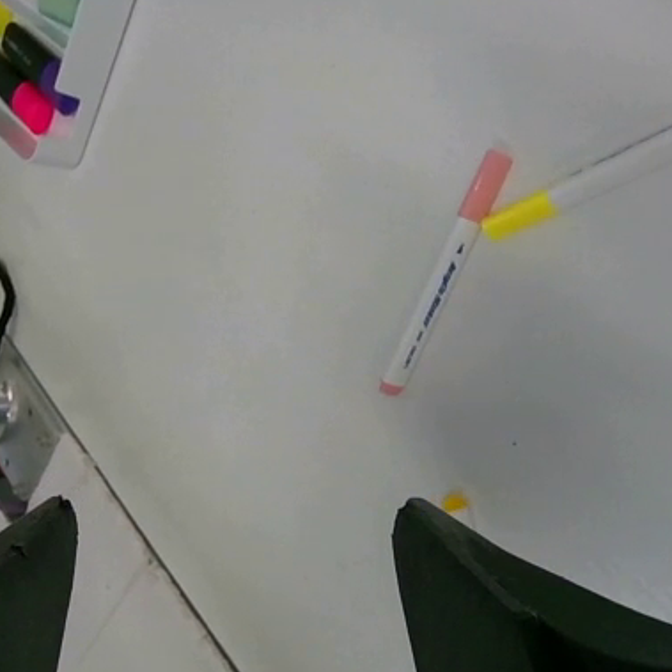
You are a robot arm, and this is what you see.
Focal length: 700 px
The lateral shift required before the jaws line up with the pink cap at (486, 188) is 11.2cm to the right.
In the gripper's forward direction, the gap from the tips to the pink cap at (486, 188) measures 19.8cm.
